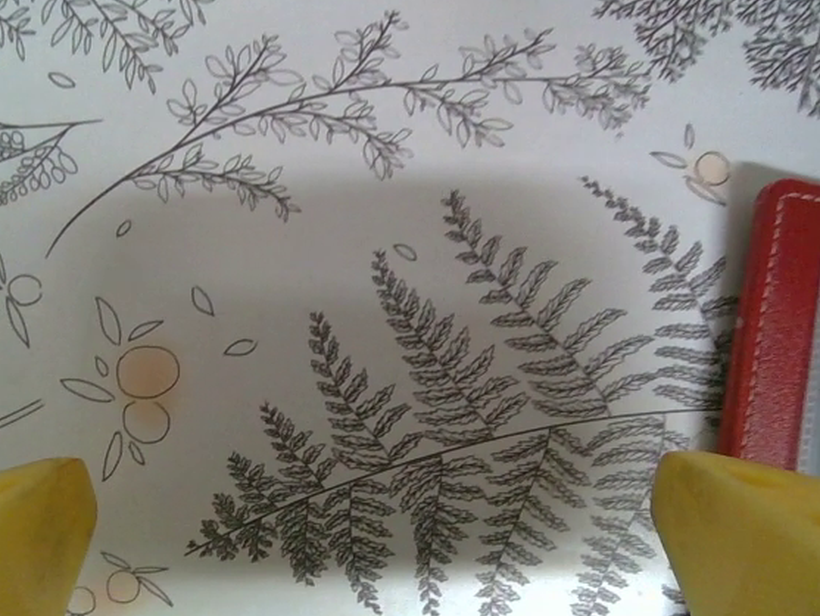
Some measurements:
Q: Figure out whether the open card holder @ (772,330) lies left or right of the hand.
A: right
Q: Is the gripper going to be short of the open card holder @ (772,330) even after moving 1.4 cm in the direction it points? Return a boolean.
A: true
